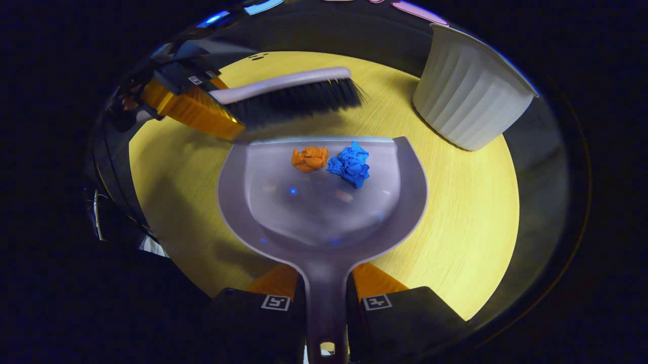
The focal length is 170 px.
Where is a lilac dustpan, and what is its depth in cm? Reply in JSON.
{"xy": [324, 202], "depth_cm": 16.5}
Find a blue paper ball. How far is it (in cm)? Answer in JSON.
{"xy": [351, 164], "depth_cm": 16.5}
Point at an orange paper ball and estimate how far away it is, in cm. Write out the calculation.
Location: (310, 158)
Edge pixels: (291, 159), (327, 159)
Span in the image = 327 − 291 = 36 px
Real span ≈ 3.8 cm
Depth = focal length × real span ÷ span in the image = 170 × 3.8 ÷ 36 = 17.9 cm
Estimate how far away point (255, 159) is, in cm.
17.9
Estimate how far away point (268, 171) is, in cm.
17.5
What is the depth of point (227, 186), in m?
0.15
